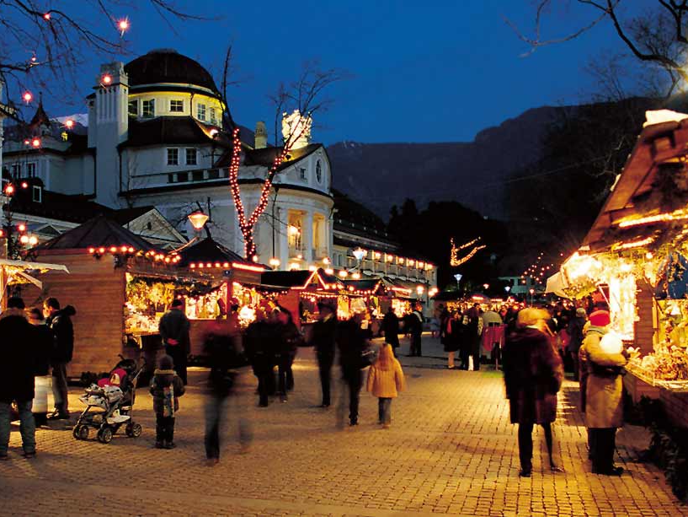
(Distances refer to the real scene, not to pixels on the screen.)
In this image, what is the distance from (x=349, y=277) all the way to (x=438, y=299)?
6.54 metres

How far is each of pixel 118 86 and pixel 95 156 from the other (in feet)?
16.1

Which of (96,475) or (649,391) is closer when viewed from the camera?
(96,475)

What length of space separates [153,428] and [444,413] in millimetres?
4528

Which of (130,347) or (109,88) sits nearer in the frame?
(130,347)

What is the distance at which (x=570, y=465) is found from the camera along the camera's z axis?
8558mm

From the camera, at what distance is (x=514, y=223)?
2057 inches

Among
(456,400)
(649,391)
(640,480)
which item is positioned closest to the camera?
(640,480)

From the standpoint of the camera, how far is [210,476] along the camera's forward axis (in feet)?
25.2

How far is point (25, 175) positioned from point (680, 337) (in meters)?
49.7

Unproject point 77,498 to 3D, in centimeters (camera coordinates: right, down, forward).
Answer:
(-224, 202, 666)

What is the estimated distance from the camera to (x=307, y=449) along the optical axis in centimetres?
928

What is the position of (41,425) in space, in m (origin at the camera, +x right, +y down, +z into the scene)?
(-4.03, 2.23, 10.53)

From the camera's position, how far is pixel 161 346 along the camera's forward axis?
1642 cm

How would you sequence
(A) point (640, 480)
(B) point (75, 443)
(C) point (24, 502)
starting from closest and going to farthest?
(C) point (24, 502)
(A) point (640, 480)
(B) point (75, 443)

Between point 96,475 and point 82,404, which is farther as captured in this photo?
point 82,404

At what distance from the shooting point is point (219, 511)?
6353 millimetres

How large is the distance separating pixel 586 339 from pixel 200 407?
6.66 meters

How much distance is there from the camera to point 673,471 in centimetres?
727

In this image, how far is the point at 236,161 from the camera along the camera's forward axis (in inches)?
1361

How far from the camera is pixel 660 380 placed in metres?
8.91

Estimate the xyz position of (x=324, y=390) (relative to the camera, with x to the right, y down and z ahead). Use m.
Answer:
(-0.32, 2.12, 13.06)

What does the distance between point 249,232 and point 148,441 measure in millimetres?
24631
